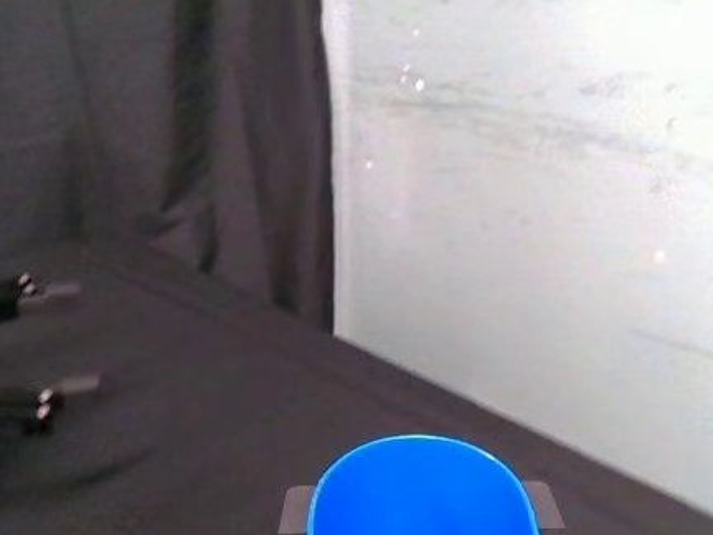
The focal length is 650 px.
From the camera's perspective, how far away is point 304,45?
84.2cm

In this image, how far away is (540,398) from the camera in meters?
0.791

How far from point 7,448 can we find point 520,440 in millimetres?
348

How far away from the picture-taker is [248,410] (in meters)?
0.475

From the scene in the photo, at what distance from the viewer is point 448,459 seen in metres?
0.176

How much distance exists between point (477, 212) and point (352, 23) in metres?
0.292

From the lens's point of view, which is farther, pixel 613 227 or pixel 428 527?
pixel 613 227

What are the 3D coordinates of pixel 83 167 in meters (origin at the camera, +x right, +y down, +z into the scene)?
(-0.326, -0.118, 0.794)

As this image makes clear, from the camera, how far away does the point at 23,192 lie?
2.519 feet

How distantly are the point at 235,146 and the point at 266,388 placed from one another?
0.458m

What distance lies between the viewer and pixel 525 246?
75.0cm

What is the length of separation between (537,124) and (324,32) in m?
0.316

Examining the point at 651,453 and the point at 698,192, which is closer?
the point at 698,192

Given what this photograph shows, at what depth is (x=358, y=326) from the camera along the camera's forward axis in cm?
99.4

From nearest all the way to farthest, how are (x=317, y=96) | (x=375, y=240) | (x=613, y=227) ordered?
(x=613, y=227)
(x=317, y=96)
(x=375, y=240)

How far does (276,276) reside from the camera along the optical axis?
945 mm

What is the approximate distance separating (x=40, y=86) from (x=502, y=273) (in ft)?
1.861

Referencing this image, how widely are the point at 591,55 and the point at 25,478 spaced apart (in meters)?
0.604

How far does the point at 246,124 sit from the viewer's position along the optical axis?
86.5cm

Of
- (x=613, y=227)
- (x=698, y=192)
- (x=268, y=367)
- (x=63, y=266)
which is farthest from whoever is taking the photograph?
(x=63, y=266)

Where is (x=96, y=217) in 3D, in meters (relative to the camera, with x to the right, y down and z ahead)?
(-0.323, -0.062, 0.822)

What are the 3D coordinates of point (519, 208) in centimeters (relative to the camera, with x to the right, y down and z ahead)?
(18.6, -6.6, 74.2)

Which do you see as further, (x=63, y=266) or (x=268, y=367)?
(x=63, y=266)
